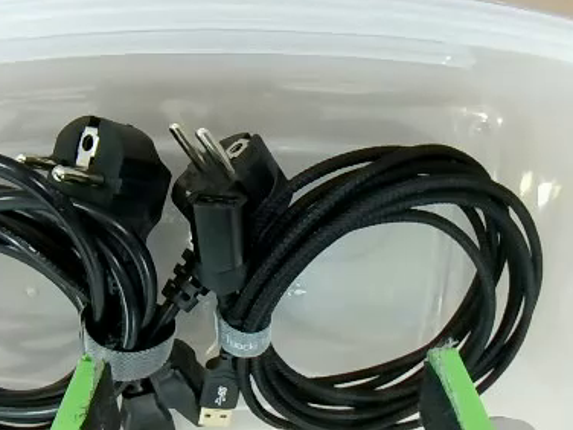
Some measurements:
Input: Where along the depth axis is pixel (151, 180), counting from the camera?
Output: 17.9 cm
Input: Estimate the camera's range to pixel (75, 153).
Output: 16.8 cm
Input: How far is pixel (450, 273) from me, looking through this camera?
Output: 23.5 cm
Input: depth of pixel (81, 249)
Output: 15.3 cm
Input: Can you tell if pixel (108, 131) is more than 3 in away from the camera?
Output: yes
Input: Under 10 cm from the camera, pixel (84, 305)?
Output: no
